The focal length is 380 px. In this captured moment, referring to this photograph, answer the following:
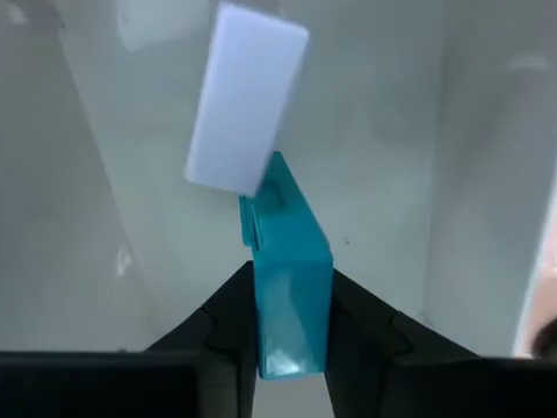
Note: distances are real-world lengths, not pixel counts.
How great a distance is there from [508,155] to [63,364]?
0.108 metres

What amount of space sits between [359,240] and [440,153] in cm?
4.7

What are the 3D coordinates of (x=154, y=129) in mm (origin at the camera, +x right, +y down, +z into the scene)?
(-46, -29, 136)

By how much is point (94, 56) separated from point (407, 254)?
146mm

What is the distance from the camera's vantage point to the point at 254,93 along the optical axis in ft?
0.236

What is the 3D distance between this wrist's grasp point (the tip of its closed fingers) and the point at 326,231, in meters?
0.054

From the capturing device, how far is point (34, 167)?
10.1 cm

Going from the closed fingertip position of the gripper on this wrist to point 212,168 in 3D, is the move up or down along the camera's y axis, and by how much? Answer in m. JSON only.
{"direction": "up", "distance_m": 0.029}

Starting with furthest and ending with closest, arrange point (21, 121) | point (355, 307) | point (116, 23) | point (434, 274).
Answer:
1. point (434, 274)
2. point (116, 23)
3. point (21, 121)
4. point (355, 307)

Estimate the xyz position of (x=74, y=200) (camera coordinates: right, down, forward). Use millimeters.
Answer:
(-68, -3, 119)

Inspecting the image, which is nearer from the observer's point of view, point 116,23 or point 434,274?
point 116,23

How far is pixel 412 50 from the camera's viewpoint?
0.129m

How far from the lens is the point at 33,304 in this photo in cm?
9.4

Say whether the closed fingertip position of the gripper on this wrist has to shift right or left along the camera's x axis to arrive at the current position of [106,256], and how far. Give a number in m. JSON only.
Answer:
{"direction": "left", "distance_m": 0.065}

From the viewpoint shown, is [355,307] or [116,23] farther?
[116,23]

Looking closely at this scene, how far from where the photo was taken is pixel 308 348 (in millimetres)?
80

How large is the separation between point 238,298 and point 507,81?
0.279 feet

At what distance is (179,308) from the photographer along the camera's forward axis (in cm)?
17.0

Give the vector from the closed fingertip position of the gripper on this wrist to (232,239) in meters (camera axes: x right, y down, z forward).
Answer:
(-0.021, -0.007, 0.050)

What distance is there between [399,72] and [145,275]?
0.425ft

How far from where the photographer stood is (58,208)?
110 millimetres

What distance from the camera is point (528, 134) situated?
0.305 ft

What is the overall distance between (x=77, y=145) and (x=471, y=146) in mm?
128

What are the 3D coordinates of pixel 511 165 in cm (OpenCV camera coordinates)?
(6.0, -1.1, 10.1)

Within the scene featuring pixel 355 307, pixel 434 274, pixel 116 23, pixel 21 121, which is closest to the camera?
pixel 355 307

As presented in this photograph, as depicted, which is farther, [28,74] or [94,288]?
[94,288]

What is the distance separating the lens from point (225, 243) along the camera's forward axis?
0.525ft
